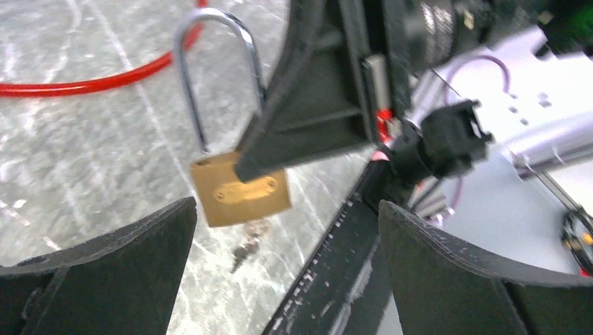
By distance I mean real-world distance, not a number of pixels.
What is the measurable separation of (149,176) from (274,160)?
0.687 ft

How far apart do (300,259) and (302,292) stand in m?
0.04

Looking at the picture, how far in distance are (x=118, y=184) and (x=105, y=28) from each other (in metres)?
0.20

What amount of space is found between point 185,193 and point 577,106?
43.1 centimetres

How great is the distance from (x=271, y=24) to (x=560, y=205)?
28.98 inches

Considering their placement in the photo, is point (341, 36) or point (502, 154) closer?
point (341, 36)

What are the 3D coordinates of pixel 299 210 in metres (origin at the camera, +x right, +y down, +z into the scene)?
(0.004, 0.055, 0.398)

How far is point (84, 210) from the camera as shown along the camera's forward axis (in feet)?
0.97

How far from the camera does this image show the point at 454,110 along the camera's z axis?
1.266ft

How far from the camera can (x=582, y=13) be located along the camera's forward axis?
0.556 feet

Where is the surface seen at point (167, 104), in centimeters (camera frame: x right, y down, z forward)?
(-15.4, -7.6, 37.4)

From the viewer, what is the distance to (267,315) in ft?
1.09

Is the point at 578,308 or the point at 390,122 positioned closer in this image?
the point at 578,308

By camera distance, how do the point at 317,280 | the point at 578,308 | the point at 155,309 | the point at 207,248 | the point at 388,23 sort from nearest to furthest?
the point at 578,308
the point at 155,309
the point at 388,23
the point at 207,248
the point at 317,280

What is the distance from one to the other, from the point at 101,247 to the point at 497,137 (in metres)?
0.40

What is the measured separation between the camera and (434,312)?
0.283 feet

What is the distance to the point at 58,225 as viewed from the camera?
0.28m

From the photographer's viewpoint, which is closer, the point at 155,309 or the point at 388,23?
the point at 155,309

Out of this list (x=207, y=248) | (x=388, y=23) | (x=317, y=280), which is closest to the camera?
(x=388, y=23)

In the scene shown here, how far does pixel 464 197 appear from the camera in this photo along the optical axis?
21.64 inches

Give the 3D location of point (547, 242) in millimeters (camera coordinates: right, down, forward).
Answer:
(506, 152, 615)

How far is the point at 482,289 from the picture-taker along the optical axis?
2.53 inches

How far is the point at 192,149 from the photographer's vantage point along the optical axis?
14.42 inches
